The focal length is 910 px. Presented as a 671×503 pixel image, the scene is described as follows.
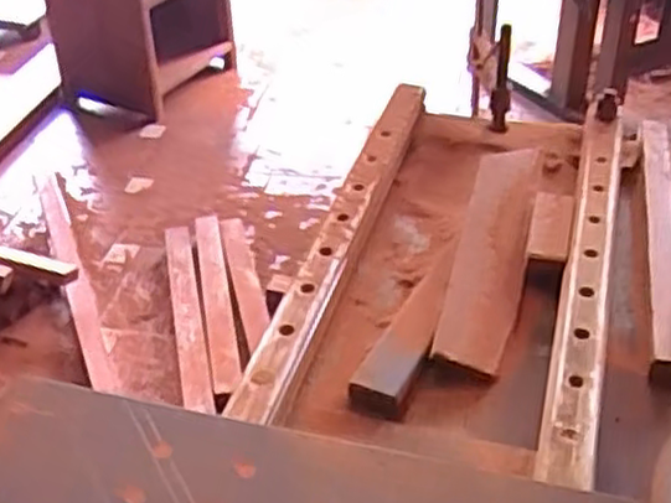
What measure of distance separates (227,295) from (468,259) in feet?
4.053

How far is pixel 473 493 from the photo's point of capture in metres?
0.518

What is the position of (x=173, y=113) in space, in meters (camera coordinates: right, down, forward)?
(-0.467, -0.398, 2.619)

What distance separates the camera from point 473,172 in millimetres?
871

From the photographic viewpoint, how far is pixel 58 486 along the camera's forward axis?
1.720 feet

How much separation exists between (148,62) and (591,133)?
165.7cm

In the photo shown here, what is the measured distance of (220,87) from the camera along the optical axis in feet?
9.158

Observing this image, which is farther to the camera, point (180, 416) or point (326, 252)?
point (326, 252)

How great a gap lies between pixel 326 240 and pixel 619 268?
0.256m

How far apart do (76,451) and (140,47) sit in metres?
1.944

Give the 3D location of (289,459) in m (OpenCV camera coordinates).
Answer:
(-0.027, 0.123, 0.540)

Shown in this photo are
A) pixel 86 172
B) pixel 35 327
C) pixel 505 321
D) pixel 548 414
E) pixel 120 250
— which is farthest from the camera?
pixel 86 172

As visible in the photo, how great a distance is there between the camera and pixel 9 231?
2.169m

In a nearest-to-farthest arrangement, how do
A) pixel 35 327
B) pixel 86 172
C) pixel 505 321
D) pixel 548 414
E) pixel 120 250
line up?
pixel 548 414 → pixel 505 321 → pixel 35 327 → pixel 120 250 → pixel 86 172

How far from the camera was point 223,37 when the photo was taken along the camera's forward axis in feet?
9.228

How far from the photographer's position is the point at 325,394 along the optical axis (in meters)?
0.656

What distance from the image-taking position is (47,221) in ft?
7.062

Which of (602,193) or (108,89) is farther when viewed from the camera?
(108,89)

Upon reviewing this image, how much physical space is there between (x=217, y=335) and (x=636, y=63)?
1.615 metres

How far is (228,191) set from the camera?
2.369 meters

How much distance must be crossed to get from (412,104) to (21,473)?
1.849 ft

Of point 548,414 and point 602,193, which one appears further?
point 602,193

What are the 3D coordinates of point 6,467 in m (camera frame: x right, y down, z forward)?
(-0.192, 0.127, 0.532)
